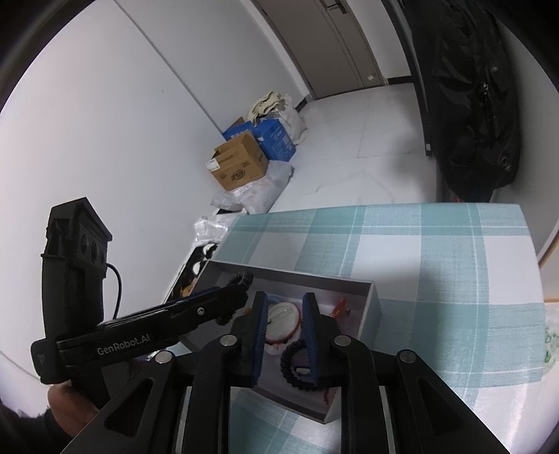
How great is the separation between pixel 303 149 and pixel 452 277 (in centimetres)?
140.4

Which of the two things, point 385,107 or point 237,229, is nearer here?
point 237,229

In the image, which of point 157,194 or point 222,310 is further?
point 157,194

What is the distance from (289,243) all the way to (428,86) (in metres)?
0.395

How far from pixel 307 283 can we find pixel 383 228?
0.385 ft

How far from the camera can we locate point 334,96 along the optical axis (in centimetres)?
189.7

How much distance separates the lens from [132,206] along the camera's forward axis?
818 mm

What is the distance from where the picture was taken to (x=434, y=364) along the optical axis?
0.119 m

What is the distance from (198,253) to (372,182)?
93.9 cm

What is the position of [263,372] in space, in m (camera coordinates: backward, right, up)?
(-0.185, -0.021, -0.129)

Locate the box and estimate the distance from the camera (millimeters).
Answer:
(370, 307), 126 millimeters

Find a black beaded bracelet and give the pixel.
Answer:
(293, 363)

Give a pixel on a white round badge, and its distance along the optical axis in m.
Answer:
[281,320], 0.188 m

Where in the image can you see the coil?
(242,277)

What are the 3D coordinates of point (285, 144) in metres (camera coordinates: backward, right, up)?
(-1.304, 0.007, 0.638)

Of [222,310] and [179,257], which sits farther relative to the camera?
[179,257]

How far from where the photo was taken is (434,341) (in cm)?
13.1

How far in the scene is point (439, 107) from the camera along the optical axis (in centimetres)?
23.3

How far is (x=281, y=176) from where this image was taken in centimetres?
114.2

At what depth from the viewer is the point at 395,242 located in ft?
0.682

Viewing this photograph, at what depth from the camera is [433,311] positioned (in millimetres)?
146
